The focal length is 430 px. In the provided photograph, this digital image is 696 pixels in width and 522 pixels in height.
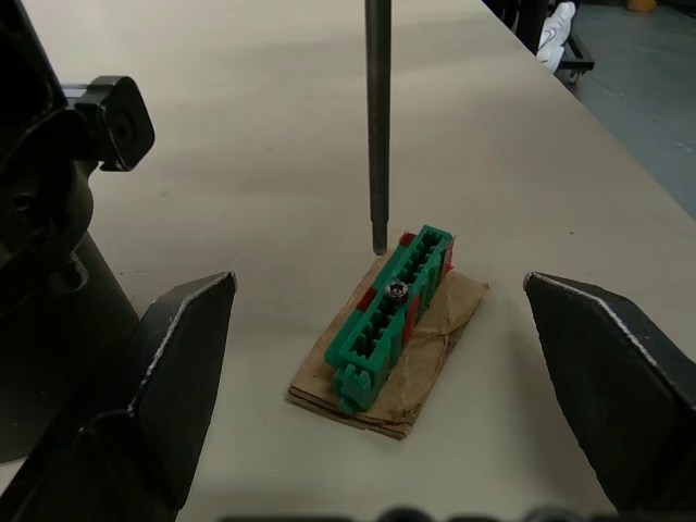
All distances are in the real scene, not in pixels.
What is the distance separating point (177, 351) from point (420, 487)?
50mm

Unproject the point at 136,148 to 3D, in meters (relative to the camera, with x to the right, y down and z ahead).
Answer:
(-0.034, -0.018, 0.068)

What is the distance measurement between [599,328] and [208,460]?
7.5 cm

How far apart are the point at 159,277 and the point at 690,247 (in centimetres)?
14.3

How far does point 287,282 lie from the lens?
11.3 cm

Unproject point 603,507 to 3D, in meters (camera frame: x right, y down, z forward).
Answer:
(0.044, 0.043, 0.073)

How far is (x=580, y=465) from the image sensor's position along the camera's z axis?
0.256 feet

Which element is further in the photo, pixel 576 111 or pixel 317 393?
pixel 576 111

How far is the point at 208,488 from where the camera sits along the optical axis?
0.078m

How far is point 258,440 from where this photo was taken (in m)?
0.085

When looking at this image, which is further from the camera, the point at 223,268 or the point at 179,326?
the point at 223,268

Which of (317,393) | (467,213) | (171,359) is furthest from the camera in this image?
(467,213)

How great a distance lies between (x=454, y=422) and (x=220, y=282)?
5.5 centimetres

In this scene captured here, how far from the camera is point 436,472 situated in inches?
3.12

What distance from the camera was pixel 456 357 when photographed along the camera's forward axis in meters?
0.096

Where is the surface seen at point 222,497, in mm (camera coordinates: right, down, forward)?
(-23, 43, 77)

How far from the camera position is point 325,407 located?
0.089 m

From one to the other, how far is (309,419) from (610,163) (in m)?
0.129

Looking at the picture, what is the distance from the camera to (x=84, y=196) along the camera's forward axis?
66mm

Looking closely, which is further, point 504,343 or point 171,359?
point 504,343

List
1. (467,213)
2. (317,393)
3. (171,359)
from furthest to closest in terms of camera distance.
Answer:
(467,213) → (317,393) → (171,359)

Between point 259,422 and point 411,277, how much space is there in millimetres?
47

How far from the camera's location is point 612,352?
0.220 ft
